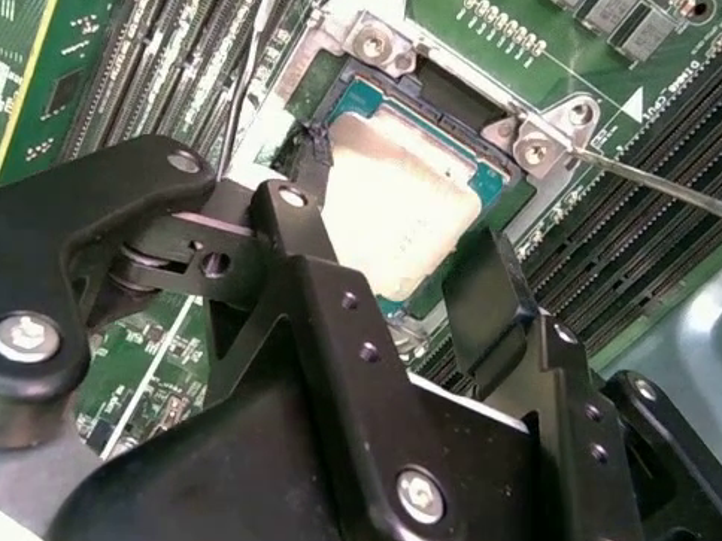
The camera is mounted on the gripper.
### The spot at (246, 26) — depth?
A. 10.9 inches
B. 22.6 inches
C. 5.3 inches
C. 5.3 inches

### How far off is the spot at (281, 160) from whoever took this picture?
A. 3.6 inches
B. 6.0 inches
B. 6.0 inches

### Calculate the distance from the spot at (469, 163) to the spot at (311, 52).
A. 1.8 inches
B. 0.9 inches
A. 1.8 inches

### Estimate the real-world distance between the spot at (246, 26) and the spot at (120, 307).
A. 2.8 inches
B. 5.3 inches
A. 2.8 inches

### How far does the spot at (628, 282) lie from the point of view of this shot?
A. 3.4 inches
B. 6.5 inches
B. 6.5 inches

